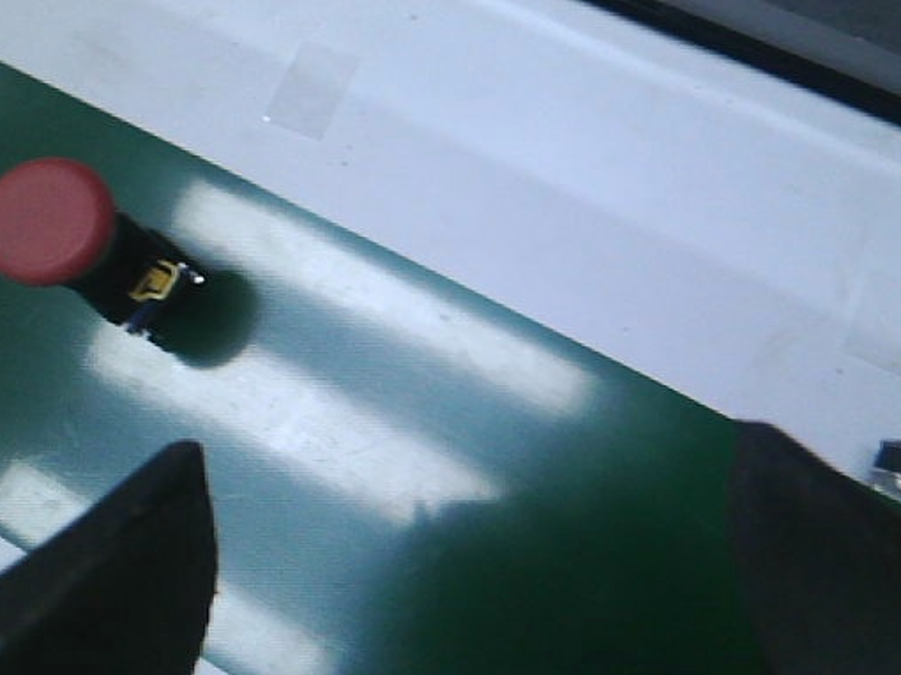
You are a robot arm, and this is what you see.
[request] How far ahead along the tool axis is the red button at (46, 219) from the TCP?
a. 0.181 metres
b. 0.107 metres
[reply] b
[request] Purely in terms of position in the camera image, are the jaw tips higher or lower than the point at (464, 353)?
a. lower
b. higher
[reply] a
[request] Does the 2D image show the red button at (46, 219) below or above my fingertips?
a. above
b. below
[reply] a
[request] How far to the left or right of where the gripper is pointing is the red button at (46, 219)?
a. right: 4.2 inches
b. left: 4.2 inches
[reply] b
